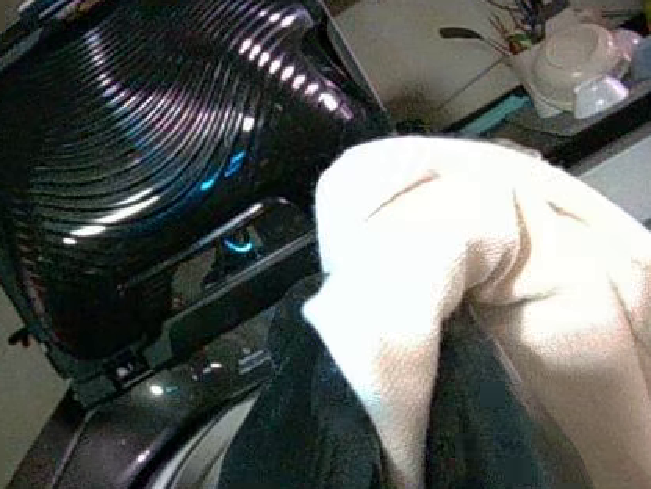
Q1. Can you tell how far the point at (618, 61) is from the camera? A rough figure will do.
A1. 0.96 meters

Q2. Tell me how far into the scene the point at (213, 444) sits, measured from the camera. A rough figure will do.
A2. 0.72 meters

Q3. Which of these is closer to the viewer: the point at (640, 317) or the point at (559, 79)?
A3. the point at (640, 317)

Q4. Estimate how far the point at (3, 63) lies from the point at (640, 317) in the physical scene. A rough figure will do.
A4. 0.69 meters

Q5. Compare the point at (3, 63) with the point at (492, 273): which one is closer to the camera?
A5. the point at (492, 273)

Q6. the camera and the point at (280, 108) more than 1 meter apart?
A6. no

